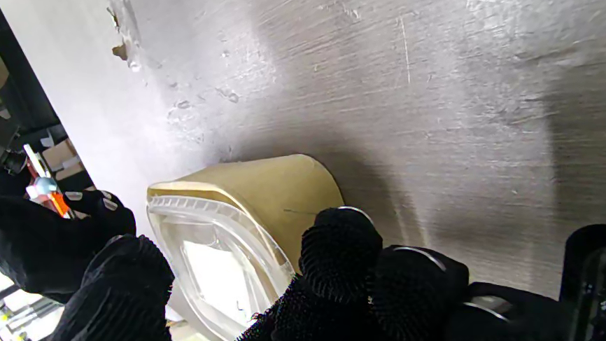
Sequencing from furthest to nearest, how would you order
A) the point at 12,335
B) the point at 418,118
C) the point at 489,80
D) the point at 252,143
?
the point at 12,335 → the point at 252,143 → the point at 418,118 → the point at 489,80

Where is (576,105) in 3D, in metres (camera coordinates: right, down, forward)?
(0.076, -0.018, 0.117)

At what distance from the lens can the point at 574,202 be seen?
0.13 meters

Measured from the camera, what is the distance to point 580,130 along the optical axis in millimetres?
119

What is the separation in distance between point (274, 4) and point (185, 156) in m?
0.19

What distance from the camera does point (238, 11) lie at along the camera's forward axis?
0.20m

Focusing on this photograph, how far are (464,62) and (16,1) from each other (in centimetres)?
67.8

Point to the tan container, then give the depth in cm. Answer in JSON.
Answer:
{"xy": [258, 205], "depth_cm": 17.7}

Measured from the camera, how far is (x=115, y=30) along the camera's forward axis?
1.086 feet

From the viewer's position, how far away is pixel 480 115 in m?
0.14

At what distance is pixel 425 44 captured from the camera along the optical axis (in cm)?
14.1

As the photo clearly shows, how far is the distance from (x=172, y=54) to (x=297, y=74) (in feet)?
0.42

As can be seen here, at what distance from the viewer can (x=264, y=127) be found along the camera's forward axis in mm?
232

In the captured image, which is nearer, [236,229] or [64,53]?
[236,229]

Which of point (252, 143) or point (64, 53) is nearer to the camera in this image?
point (252, 143)

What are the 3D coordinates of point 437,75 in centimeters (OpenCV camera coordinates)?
(4.6, -3.3, 14.3)

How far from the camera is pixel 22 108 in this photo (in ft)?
5.10

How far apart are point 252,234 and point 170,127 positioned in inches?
7.71
